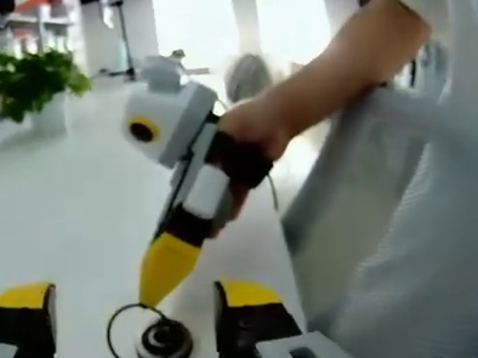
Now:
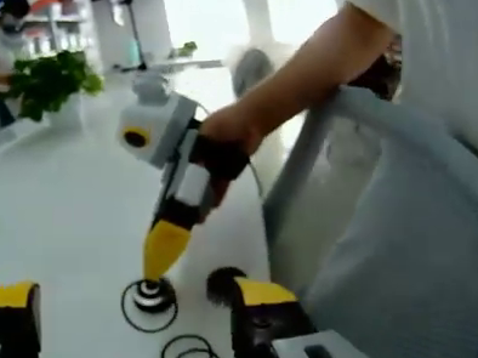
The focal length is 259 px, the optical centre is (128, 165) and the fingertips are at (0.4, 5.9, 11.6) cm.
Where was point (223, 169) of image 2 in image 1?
[243, 174]
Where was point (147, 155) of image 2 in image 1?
[156, 152]
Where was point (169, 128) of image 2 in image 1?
[183, 121]
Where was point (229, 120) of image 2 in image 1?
[253, 117]
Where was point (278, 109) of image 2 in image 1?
[307, 108]
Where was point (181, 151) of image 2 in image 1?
[195, 149]
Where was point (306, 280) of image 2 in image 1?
[329, 308]
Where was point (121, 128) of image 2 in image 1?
[127, 118]
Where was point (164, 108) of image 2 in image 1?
[178, 98]
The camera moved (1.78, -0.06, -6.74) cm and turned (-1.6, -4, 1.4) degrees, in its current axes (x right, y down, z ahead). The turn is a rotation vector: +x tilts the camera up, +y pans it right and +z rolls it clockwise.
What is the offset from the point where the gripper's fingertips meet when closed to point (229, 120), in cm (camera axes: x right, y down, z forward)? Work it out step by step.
Match in image 1: (253, 117)
Lens distortion: too large to triangulate
Depth ≈ 24.5 cm
Right of the camera ≈ 10.2 cm
Down from the camera ≈ -4.5 cm
Offset = (right, down, depth) - fingertips = (10.2, -4.5, 24.5) - (0.4, 5.9, 11.6) = (9.8, -10.4, 12.9) cm
Would the fingertips close on that exact spot? no
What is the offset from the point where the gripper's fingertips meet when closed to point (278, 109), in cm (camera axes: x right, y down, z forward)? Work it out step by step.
Match in image 1: (307, 108)
Lens distortion: too large to triangulate
Depth ≈ 24.9 cm
Right of the camera ≈ 16.7 cm
Down from the camera ≈ -6.1 cm
Offset = (right, down, depth) - fingertips = (16.7, -6.1, 24.9) - (0.4, 5.9, 11.6) = (16.3, -12.0, 13.3) cm
Would the fingertips close on that exact spot? no
